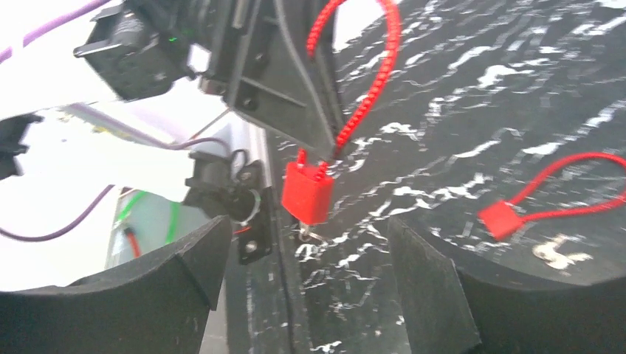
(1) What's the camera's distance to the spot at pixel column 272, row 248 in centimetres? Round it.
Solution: approx. 52 centimeters
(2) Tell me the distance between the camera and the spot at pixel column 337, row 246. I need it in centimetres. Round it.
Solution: approx. 45 centimeters
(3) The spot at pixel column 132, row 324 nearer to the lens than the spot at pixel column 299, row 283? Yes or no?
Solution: yes
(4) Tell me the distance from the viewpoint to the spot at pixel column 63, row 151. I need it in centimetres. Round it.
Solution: approx. 39 centimeters
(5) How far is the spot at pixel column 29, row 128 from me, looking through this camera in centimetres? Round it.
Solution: approx. 38 centimeters
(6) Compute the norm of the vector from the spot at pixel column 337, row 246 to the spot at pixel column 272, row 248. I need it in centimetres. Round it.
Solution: approx. 13 centimeters
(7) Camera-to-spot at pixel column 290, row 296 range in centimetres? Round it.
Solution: approx. 47 centimeters
